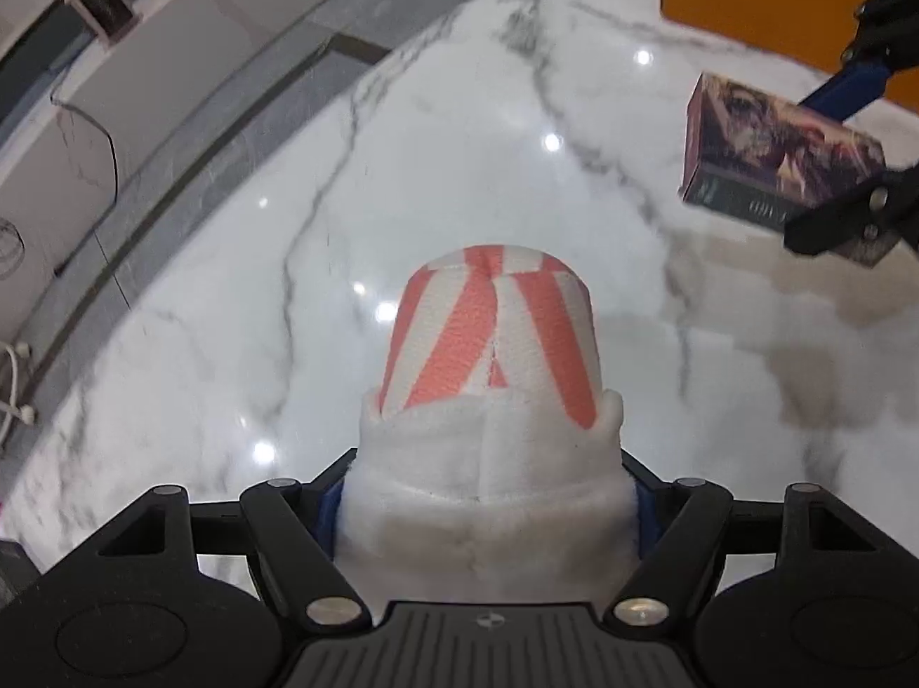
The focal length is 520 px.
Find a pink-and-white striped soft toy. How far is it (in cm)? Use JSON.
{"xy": [488, 487], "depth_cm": 9.6}
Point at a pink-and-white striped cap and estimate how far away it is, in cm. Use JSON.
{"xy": [488, 317], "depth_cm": 10.9}
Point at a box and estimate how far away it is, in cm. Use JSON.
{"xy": [765, 158], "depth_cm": 16.6}
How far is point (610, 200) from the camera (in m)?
0.311
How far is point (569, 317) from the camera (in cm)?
11.5
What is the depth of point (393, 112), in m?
0.377
